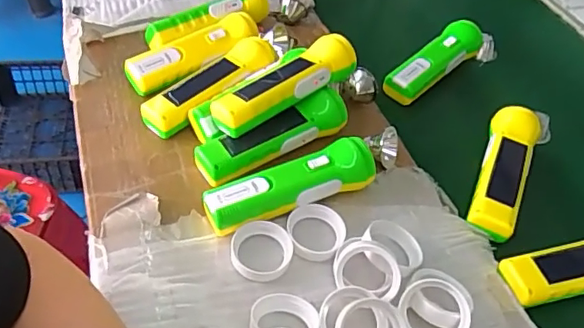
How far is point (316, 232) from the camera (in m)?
0.487
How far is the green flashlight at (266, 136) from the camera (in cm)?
55.3
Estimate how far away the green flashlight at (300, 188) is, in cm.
51.8
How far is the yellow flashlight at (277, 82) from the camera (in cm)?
55.8
